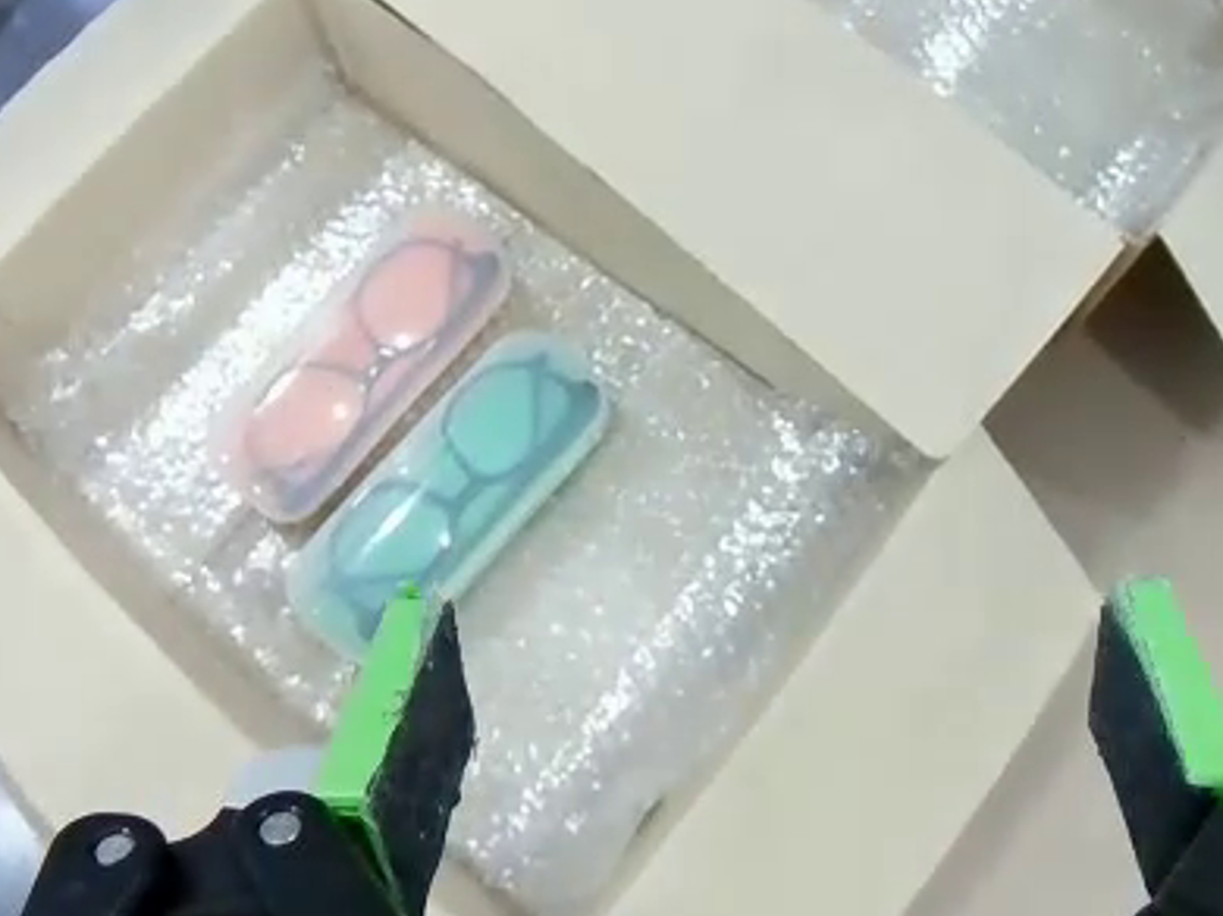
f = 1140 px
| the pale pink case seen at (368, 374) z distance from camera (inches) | 19.9 |
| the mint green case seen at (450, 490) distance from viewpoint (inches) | 17.7 |
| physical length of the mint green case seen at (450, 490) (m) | 0.163 |
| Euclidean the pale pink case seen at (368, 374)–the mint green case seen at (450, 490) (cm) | 8.8 |
